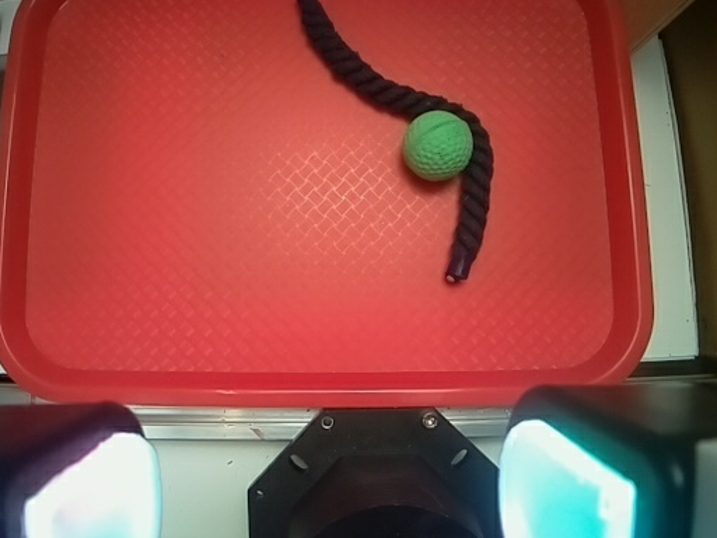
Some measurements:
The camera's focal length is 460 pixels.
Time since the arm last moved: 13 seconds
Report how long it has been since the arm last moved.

The arm last moved 13 seconds ago.

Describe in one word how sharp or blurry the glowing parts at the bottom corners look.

Blurry

Checking: how far is the tray located at [171, 272] from the ball located at [437, 146]?

181 millimetres

How far from the camera would you say the tray located at [171, 272] is?

285 millimetres

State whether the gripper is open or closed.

It is open

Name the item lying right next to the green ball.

a dark rope

